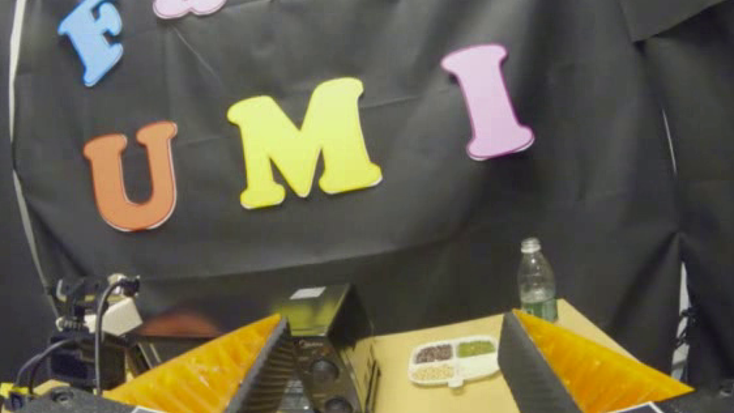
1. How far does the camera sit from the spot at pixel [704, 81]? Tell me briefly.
It's about 65.1 cm away.
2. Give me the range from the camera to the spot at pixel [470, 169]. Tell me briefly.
Close to 96.1 cm.
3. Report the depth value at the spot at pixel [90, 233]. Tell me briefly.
Looks like 106.5 cm.
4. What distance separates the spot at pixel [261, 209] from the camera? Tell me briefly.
Looks like 104.3 cm.
